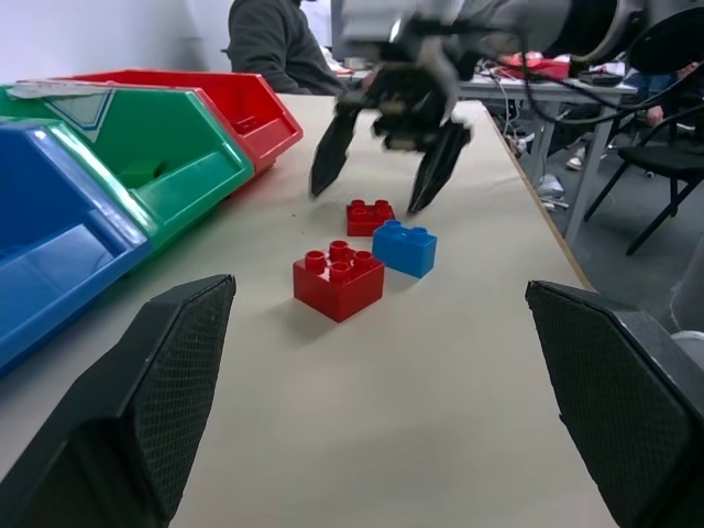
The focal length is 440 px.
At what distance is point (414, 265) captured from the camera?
0.240 metres

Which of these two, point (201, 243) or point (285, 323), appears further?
point (201, 243)

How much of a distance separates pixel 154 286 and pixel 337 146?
179 mm

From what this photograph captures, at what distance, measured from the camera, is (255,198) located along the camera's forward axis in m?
0.342

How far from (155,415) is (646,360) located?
0.239ft

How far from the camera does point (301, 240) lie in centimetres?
28.0

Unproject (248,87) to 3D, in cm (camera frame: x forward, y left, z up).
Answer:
(40.7, 9.6, 16.9)

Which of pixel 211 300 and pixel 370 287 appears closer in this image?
pixel 211 300

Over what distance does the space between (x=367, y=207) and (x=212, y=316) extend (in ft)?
0.726

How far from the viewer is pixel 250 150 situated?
31.8cm

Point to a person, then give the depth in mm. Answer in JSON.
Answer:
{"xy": [275, 43], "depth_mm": 1140}

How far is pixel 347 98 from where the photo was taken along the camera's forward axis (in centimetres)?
33.0

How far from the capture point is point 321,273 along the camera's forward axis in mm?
207

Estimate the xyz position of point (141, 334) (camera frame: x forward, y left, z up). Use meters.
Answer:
(0.068, 0.033, -0.011)

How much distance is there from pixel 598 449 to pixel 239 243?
0.773 ft

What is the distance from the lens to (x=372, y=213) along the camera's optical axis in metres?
0.293

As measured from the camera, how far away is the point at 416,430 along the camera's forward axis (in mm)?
146

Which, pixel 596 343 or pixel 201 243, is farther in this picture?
pixel 201 243
